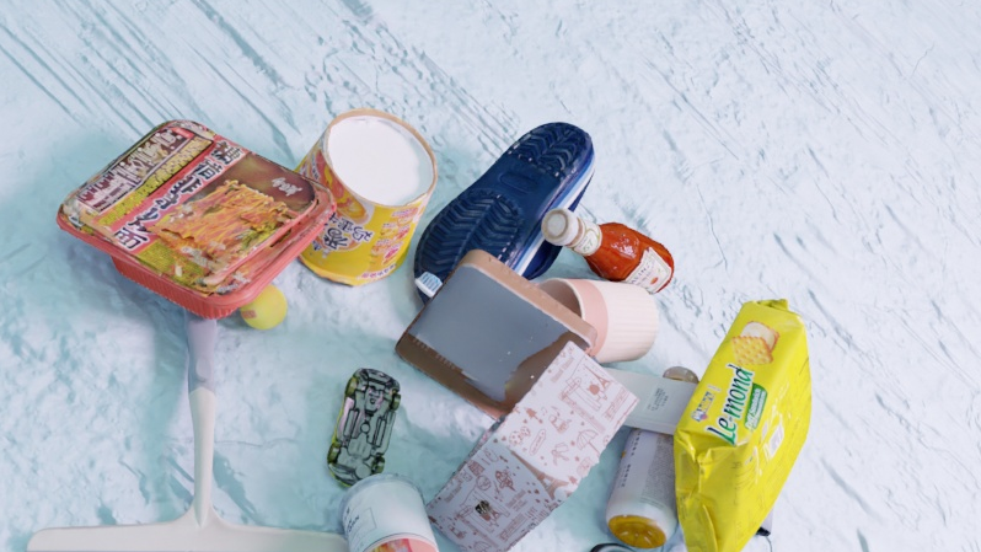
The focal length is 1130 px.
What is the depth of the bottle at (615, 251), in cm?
111.6
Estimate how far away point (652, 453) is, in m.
1.041
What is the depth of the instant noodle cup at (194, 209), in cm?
94.6
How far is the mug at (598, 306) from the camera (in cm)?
110.7
